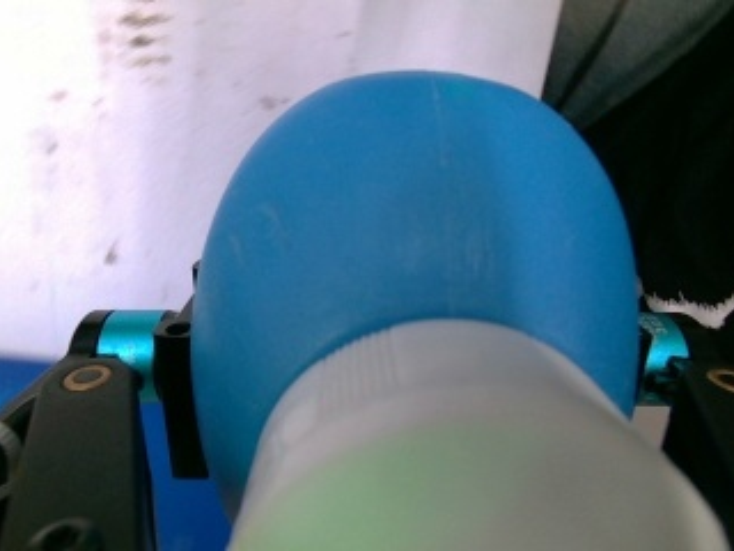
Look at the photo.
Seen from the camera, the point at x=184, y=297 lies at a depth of 330 mm.
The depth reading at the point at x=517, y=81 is 303 mm.
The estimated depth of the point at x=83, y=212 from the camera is 307 mm.
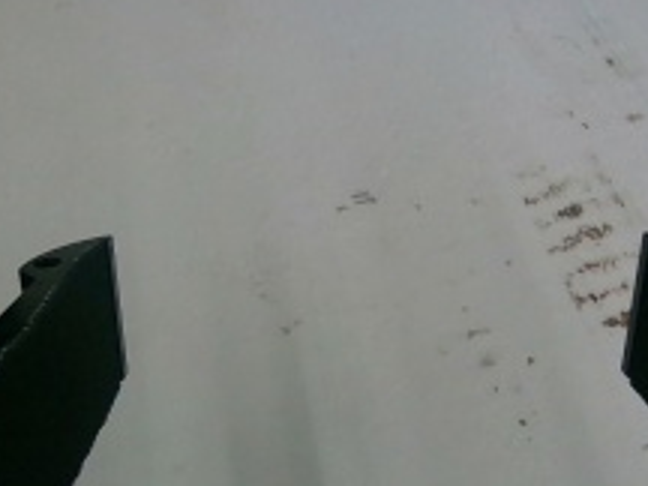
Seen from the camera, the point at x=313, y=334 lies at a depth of 225 mm.
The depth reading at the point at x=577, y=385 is 223 mm.
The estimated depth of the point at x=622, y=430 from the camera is 216 mm.
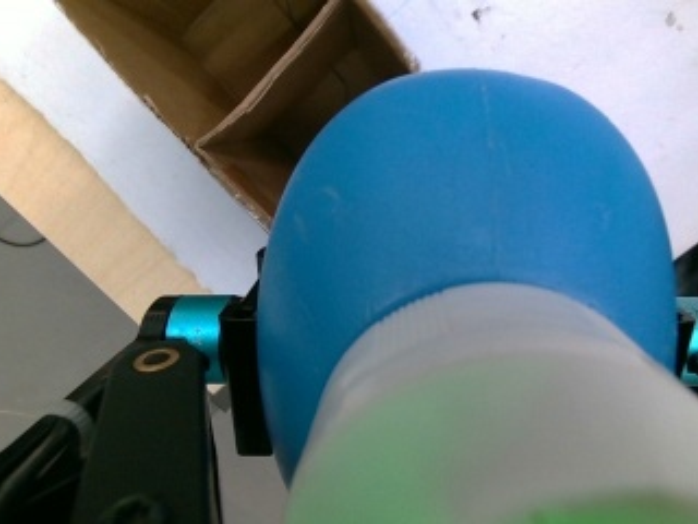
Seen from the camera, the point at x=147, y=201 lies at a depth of 375 mm.
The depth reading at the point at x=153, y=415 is 75 mm.
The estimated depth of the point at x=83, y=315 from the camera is 1009 mm.
